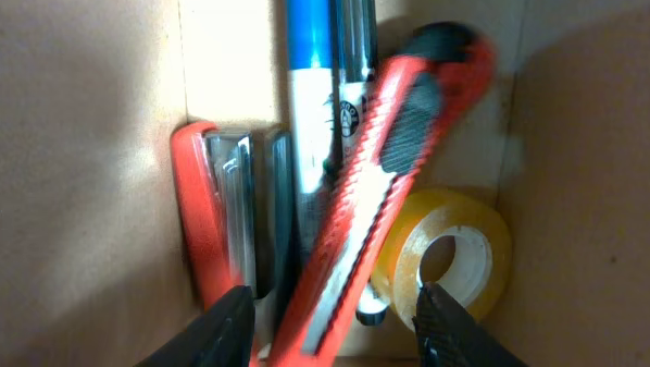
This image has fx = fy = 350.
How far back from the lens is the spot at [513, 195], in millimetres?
Close to 138 millimetres.

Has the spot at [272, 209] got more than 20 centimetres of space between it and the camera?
No

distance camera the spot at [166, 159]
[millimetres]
That's 119 millimetres.

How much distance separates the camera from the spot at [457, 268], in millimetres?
Depth: 144 millimetres.

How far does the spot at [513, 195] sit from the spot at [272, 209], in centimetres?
9.4 centimetres or so.

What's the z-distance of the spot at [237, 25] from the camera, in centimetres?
I'd estimate 12.6 centimetres.

